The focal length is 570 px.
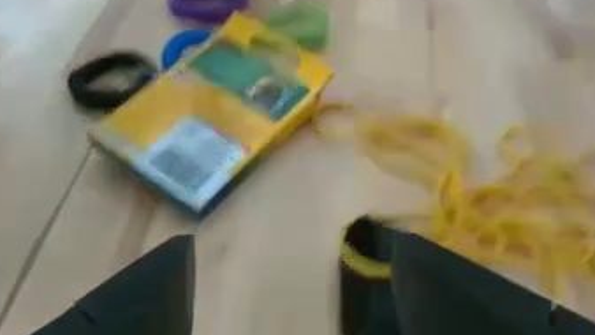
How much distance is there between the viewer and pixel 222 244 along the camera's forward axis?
0.804 feet

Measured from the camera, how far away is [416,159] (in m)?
0.289

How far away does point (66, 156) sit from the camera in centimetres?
27.9

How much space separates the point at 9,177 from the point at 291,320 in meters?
0.154

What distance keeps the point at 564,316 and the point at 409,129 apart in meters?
0.234

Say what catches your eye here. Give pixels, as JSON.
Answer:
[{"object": "black ring", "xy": [370, 286]}]

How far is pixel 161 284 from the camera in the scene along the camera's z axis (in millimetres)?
80

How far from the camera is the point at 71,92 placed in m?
0.307

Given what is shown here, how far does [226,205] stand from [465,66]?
17.9 cm

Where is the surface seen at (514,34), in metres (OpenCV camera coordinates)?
(0.139, -0.086, 0.379)

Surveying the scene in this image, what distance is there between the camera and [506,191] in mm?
270

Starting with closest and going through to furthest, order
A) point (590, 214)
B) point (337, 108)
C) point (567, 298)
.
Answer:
point (567, 298) < point (590, 214) < point (337, 108)

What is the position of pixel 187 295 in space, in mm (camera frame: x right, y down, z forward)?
(-18, 21, 91)

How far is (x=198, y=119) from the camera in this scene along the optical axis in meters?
0.279

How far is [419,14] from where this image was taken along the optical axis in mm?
395

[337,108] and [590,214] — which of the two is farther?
[337,108]

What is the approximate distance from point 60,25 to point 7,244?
0.188m
